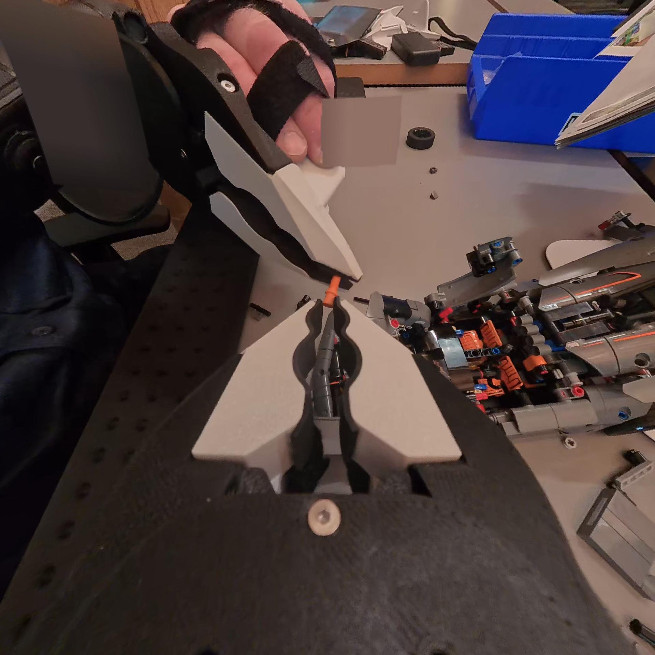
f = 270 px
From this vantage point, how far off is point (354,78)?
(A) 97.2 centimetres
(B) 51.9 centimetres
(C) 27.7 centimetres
B
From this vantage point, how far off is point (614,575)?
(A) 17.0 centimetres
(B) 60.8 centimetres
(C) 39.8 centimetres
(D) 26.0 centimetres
A
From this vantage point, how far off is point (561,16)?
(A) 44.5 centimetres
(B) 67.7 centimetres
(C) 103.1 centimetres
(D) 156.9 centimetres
A
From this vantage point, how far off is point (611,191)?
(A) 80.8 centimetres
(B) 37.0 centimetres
B
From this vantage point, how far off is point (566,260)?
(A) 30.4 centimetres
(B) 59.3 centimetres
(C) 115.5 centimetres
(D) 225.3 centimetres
A
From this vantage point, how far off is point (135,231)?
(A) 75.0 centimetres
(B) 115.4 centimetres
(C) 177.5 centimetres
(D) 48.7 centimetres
D
